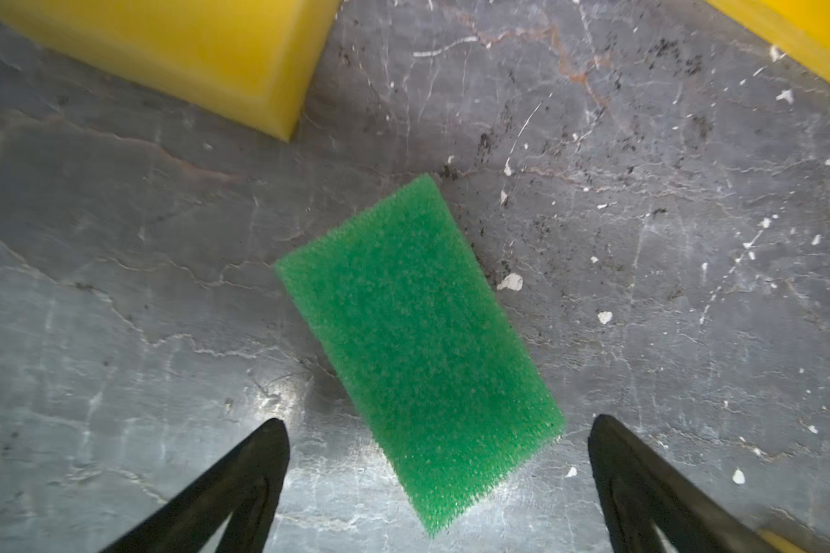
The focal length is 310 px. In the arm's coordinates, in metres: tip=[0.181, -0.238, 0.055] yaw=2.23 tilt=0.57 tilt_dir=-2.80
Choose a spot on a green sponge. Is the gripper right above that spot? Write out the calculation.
Green sponge: pixel (389, 290)
Spot straight below the gripper: (422, 408)
Gap right in the picture ≈ -0.013 m
Gap up in the picture ≈ 0.043 m
Picture right, in the arm's axes = (cos(yaw), sin(yaw)) = (cos(2.23), sin(2.23)) = (-0.612, 0.790)
Picture up, in the arm's axes = (-sin(yaw), cos(yaw)) = (-0.790, -0.612)
Move = gap right * picture right + gap up * picture up = -0.013 * (-0.612, 0.790) + 0.043 * (-0.790, -0.612) = (-0.026, -0.037) m
Target = tip + move = (0.181, -0.238) + (-0.026, -0.037) = (0.155, -0.275) m
Length of the move = sqrt((-0.026)^2 + (-0.037)^2) = 0.045 m
Lined up (within 0.02 m)? 0.045 >= 0.02, so no
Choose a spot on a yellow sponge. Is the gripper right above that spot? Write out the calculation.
Yellow sponge: pixel (231, 54)
Spot straight below the gripper: (422, 408)
Gap right in the picture ≈ -0.067 m
Gap up in the picture ≈ 0.119 m
Picture right, in the arm's axes = (cos(yaw), sin(yaw)) = (cos(2.23), sin(2.23)) = (-0.612, 0.790)
Picture up, in the arm's axes = (-sin(yaw), cos(yaw)) = (-0.790, -0.612)
Move = gap right * picture right + gap up * picture up = -0.067 * (-0.612, 0.790) + 0.119 * (-0.790, -0.612) = (-0.053, -0.126) m
Target = tip + move = (0.181, -0.238) + (-0.053, -0.126) = (0.128, -0.364) m
Length of the move = sqrt((-0.053)^2 + (-0.126)^2) = 0.137 m
Lined up (within 0.02 m)? 0.137 >= 0.02, so no
